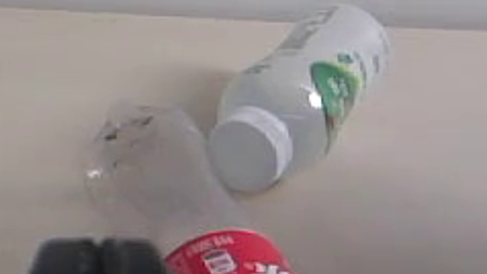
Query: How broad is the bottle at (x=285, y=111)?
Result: Approximately 5.7 cm.
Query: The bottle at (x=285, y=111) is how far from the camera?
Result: Approximately 52.7 cm.
